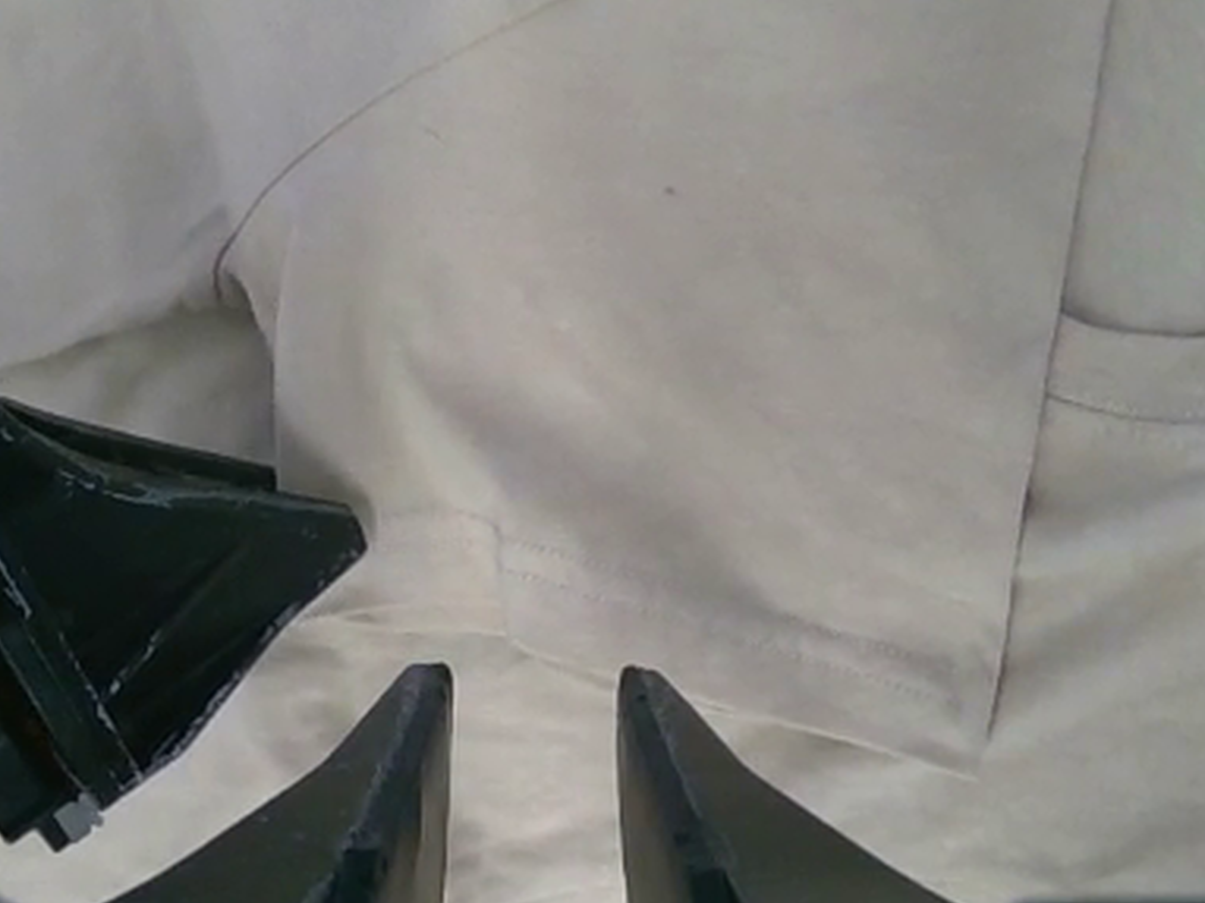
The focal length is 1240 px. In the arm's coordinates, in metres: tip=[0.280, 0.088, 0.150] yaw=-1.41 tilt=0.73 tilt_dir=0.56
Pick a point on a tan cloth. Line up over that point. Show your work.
Tan cloth: pixel (841, 259)
Where the gripper would land: (737, 503)
Error right in the image ≈ 0.021 m
Error up in the image ≈ 0.053 m
Image right, in the arm's axes = (cos(yaw), sin(yaw)) = (cos(-1.41), sin(-1.41)) = (0.160, -0.987)
Image up, in the arm's axes = (-sin(yaw), cos(yaw)) = (0.987, 0.160)
Move = error right × image right + error up × image up = 0.021 × (0.160, -0.987) + 0.053 × (0.987, 0.160) = (0.056, -0.012) m
Target = tip + move = (0.280, 0.088) + (0.056, -0.012) = (0.336, 0.076) m
Length of the move = √(0.056² + (-0.012)²) = 0.057 m
Lined up already (within 0.02 m)? 0.057 ≥ 0.02, so no
